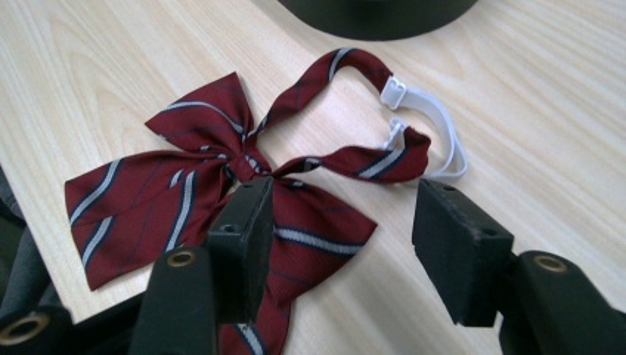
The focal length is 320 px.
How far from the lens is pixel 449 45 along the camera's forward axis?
191 millimetres

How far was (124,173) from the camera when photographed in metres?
0.171

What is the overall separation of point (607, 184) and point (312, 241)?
14.7 cm

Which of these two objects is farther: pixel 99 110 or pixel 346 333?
pixel 99 110

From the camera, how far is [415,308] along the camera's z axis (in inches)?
5.65

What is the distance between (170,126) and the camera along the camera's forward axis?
174mm

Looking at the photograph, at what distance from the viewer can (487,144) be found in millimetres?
168

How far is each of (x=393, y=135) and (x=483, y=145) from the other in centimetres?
4.8

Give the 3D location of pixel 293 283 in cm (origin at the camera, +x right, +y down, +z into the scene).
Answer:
(-0.8, 4.6, 14.2)

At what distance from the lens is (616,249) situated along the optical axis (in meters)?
0.145

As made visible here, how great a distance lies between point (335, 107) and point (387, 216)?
0.069 metres

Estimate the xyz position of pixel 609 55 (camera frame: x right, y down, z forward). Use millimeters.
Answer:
(168, -69, 180)

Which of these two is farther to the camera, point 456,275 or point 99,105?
point 99,105

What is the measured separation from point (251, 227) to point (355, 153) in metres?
0.080

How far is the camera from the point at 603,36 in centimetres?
18.4

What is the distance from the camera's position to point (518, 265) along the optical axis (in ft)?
0.217

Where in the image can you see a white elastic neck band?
[446,123]

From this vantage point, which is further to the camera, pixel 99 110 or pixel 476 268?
pixel 99 110
